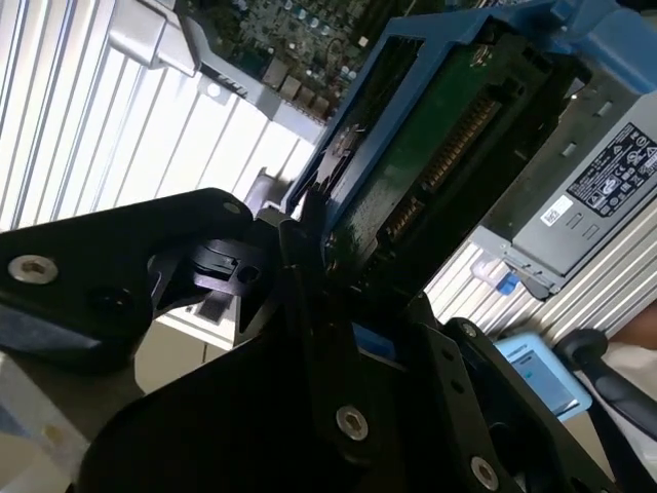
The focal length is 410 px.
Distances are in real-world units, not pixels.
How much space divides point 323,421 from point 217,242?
2.20 inches

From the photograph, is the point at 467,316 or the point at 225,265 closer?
the point at 225,265

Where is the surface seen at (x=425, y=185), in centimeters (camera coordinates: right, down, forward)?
(2.4, -1.5, 10.1)

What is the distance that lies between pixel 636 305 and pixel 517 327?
0.177 meters

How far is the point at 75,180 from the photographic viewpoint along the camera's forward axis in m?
0.495

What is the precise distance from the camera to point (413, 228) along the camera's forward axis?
103 millimetres

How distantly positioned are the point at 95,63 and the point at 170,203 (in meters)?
0.431

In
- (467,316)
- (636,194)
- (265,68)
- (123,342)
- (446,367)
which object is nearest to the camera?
(123,342)

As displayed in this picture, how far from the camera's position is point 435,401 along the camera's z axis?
8.3cm

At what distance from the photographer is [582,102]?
1.151ft

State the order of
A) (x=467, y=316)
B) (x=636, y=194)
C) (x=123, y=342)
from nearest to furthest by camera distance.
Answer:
1. (x=123, y=342)
2. (x=636, y=194)
3. (x=467, y=316)

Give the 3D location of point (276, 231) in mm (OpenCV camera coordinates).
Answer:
(-15, -4, 121)

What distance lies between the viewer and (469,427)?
0.078 m

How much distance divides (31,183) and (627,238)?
77.1cm

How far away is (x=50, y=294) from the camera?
0.210 feet

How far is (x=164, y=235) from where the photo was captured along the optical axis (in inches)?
3.50

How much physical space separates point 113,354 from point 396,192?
0.244 feet

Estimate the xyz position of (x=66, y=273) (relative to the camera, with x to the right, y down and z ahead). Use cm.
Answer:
(-4.5, 0.5, 6.9)

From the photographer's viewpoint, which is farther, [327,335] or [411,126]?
[411,126]

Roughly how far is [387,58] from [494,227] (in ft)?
0.802

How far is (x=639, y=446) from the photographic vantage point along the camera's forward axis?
0.777 m

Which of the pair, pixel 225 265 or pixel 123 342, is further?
pixel 225 265

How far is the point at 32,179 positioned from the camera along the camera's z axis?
1.625ft
